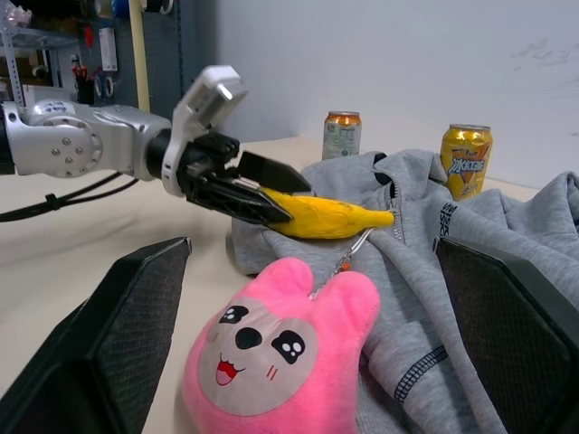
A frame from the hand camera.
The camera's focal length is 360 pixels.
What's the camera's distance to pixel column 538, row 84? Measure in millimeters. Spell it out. Five hundred seventy millimetres.
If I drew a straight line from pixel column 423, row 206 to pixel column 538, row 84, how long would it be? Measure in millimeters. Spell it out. Four hundred one millimetres.
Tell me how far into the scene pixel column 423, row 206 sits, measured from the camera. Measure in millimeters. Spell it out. Three hundred fifty-five millimetres.
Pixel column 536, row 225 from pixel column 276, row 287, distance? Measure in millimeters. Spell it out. Two hundred forty-seven millimetres.
